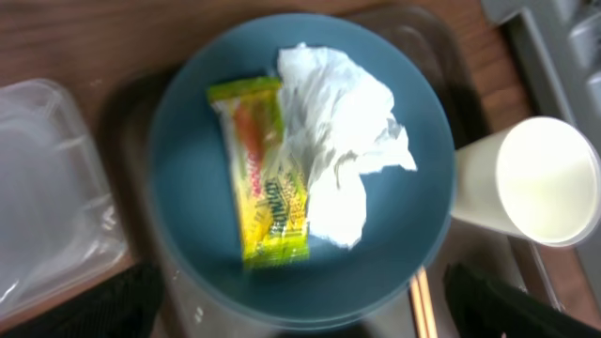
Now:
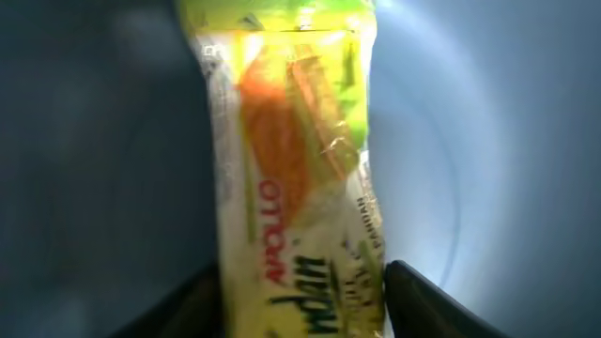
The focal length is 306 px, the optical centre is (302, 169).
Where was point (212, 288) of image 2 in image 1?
on the gripper
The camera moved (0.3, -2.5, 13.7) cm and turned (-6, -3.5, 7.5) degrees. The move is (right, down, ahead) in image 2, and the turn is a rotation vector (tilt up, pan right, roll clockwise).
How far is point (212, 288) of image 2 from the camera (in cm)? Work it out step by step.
In image 1: it moves with the camera, so can't triangulate
Depth by eye ≈ 8.1 cm
